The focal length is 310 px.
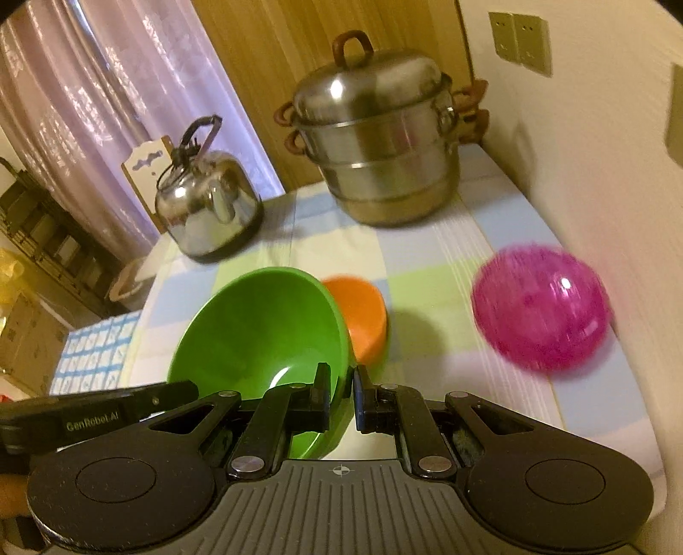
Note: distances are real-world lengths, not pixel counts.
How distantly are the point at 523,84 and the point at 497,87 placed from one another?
0.363ft

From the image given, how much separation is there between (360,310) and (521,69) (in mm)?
463

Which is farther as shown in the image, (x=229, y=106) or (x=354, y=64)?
(x=229, y=106)

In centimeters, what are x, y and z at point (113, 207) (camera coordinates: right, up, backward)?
(-146.7, 58.1, -164.9)

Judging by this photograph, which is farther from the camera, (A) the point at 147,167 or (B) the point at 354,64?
(A) the point at 147,167

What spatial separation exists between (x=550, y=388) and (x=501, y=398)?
0.207 ft

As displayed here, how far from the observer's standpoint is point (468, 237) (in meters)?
0.490

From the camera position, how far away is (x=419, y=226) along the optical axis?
1.773 ft

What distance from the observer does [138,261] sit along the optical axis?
198.2 cm

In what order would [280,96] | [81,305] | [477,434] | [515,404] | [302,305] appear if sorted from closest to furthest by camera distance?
1. [477,434]
2. [302,305]
3. [515,404]
4. [280,96]
5. [81,305]

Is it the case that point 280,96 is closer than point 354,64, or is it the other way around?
point 354,64

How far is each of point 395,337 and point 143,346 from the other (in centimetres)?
51.8

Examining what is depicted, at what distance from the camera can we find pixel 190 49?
1.052 meters

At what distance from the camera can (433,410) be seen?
0.086 metres

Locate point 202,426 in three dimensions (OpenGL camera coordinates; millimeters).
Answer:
(-34, -32, -70)

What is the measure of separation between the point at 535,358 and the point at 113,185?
2143mm

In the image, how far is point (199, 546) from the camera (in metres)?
0.034

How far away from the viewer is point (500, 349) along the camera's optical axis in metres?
0.315

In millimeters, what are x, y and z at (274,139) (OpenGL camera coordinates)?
(-147, 359, -661)

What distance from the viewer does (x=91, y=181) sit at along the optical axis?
1.468 m

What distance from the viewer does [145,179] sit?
57.44 inches

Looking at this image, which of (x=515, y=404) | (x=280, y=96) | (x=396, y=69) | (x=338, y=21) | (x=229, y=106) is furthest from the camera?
(x=229, y=106)

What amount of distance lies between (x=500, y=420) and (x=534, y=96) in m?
0.513
